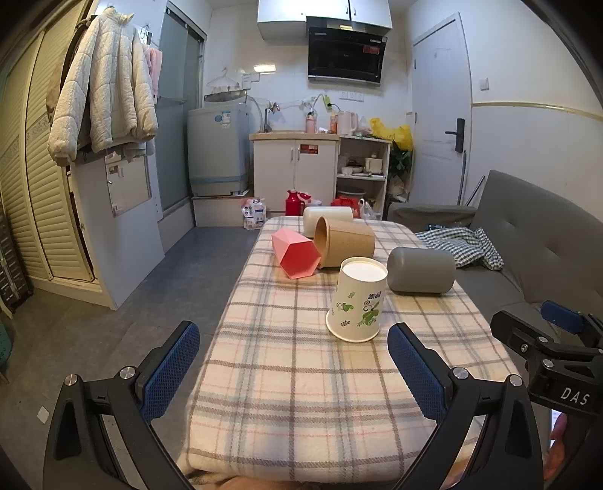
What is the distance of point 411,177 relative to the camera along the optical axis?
2003 millimetres

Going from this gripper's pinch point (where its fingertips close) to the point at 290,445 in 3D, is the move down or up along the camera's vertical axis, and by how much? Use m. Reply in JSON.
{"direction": "down", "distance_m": 0.122}

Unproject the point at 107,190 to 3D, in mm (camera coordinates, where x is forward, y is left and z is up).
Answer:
(845, 923, 338)

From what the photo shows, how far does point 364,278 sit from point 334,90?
93.12 inches

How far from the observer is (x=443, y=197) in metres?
1.47

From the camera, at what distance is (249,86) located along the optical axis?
1.84 metres

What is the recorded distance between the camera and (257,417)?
171 mm

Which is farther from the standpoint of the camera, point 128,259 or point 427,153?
point 427,153

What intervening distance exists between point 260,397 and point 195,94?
2482mm

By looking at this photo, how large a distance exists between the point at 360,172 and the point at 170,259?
1.79 meters

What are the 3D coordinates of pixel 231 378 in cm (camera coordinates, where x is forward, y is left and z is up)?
(20.7, 6.2, -12.3)

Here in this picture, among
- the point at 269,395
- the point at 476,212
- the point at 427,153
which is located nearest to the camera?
the point at 269,395

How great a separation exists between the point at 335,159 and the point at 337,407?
1934 millimetres

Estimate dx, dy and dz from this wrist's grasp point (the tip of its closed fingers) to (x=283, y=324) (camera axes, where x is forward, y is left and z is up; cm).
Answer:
(15.1, 1.0, -4.9)

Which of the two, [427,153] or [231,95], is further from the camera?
[231,95]

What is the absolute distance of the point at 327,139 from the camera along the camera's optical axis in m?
1.74

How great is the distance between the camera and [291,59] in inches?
66.66

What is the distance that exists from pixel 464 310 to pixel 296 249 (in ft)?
0.96

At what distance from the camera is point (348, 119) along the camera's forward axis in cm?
176.4

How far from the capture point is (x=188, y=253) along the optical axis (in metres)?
1.55

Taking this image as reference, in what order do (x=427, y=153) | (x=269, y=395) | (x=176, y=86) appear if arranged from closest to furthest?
(x=269, y=395) < (x=176, y=86) < (x=427, y=153)

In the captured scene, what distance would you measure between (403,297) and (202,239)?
1.73m

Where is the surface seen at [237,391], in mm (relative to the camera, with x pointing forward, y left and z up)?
(195, 54, -129)

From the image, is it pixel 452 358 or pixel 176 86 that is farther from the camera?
pixel 176 86

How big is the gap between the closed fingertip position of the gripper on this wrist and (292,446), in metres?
0.12

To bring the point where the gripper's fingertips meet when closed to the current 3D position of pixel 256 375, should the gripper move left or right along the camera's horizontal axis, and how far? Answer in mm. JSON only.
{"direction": "left", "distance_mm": 36}

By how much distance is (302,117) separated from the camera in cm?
198.8
